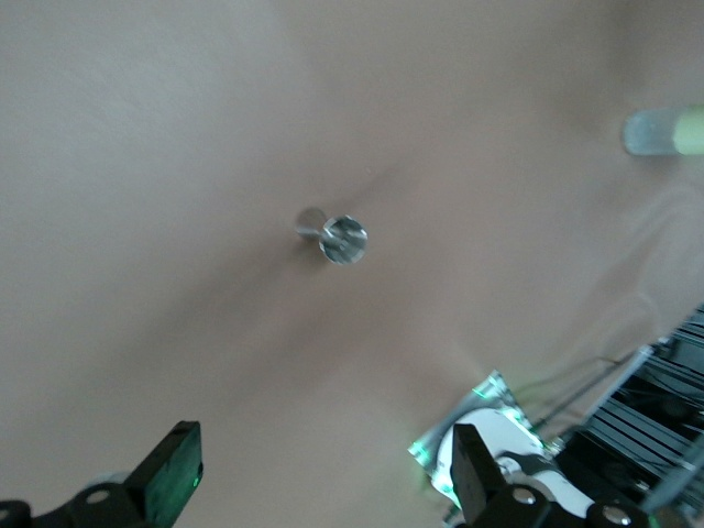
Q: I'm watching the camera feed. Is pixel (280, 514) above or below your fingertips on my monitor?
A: Below
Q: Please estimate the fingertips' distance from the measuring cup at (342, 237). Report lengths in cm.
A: Approx. 27.5 centimetres
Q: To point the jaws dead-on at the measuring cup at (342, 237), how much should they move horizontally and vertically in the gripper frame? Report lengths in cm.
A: Left by 0.3 centimetres, up by 7.0 centimetres
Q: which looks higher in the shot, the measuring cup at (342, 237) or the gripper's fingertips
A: The measuring cup at (342, 237)
